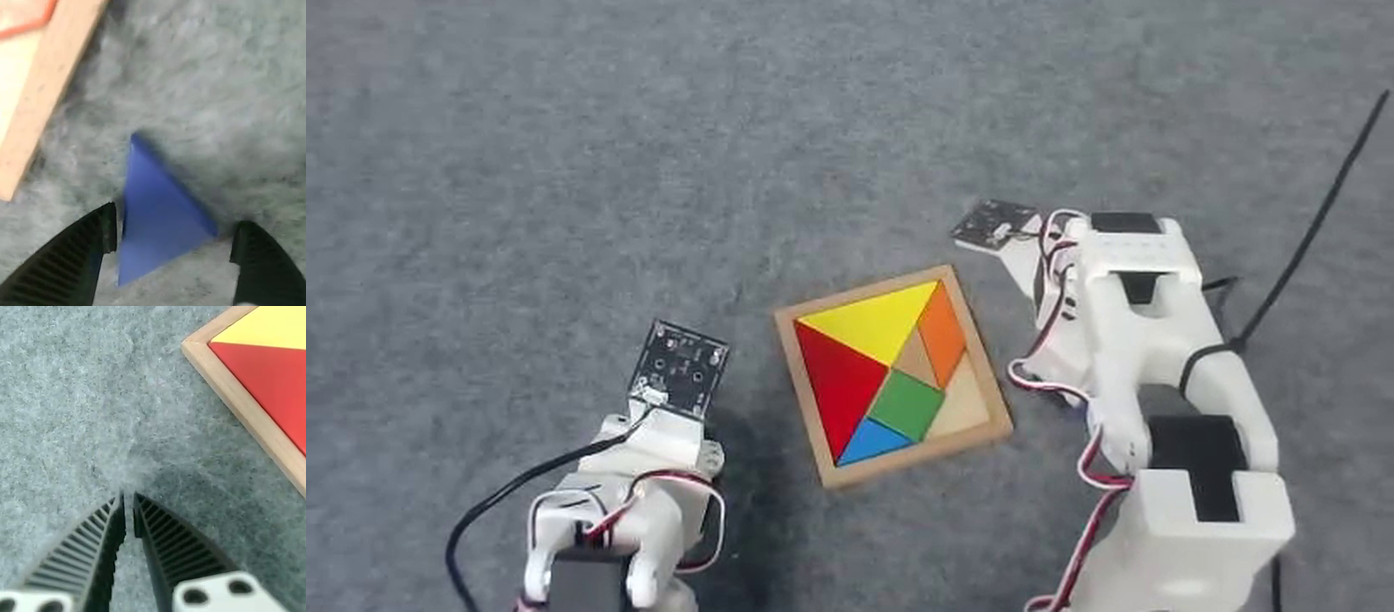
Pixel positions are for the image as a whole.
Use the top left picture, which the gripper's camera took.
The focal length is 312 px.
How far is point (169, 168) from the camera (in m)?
0.113
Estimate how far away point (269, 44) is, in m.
0.086
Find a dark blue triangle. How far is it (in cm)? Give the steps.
Position in the image: (158, 212)
Endpoints: (124, 208), (211, 216)
Span in the image = sqrt((211 - 124)**2 + (216 - 208)**2) = 87 px
Physical span ~ 3.4 cm
Depth = focal length * physical span / span in the image = 312 * 3.4 / 87 = 12.2 cm
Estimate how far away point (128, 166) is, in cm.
11.2
